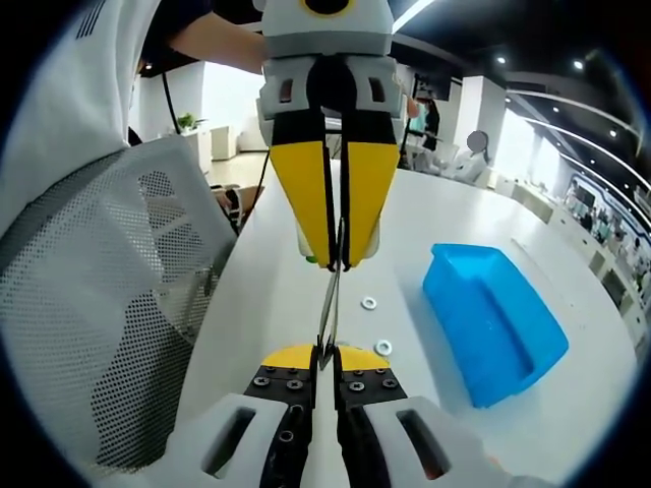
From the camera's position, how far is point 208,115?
330.8cm

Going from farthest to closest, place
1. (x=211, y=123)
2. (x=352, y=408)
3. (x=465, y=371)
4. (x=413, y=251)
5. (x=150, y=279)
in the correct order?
(x=211, y=123) → (x=413, y=251) → (x=150, y=279) → (x=465, y=371) → (x=352, y=408)

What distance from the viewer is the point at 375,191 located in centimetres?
7.4

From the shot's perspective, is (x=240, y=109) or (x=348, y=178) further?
(x=240, y=109)

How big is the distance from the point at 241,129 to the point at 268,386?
15.382 ft

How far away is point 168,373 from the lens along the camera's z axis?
12.0 cm

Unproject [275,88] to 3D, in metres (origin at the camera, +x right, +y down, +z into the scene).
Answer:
(-0.027, -0.083, 0.086)

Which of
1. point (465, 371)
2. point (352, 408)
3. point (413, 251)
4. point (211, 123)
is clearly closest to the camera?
point (352, 408)

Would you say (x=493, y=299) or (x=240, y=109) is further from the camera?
(x=240, y=109)

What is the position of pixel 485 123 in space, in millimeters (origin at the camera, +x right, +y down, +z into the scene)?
(2926, -2324, 2665)

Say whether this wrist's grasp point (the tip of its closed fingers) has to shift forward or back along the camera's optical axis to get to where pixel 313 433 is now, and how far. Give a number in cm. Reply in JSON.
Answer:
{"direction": "back", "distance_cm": 2.6}

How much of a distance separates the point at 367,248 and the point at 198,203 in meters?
0.226

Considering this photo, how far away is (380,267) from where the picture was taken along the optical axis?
0.815ft

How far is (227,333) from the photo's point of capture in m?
0.154

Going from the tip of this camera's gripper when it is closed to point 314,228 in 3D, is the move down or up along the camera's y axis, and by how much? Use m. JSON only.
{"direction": "up", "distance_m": 0.069}

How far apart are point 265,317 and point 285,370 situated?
0.317 ft

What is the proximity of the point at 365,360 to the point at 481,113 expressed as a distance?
4.484 m

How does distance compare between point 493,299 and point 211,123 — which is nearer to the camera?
point 493,299

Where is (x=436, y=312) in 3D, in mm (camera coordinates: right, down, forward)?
(110, 65, 191)

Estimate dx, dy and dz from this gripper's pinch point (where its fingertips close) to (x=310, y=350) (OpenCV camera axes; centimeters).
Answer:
(-1.3, -0.8, -2.1)

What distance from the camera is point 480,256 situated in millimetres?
216

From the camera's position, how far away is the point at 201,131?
2.460 m

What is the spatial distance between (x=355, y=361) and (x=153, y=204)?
231mm

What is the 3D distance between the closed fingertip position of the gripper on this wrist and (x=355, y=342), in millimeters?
46

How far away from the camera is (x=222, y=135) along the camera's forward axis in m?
3.176

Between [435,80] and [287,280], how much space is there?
78.90 inches

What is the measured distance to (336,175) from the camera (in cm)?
54.9
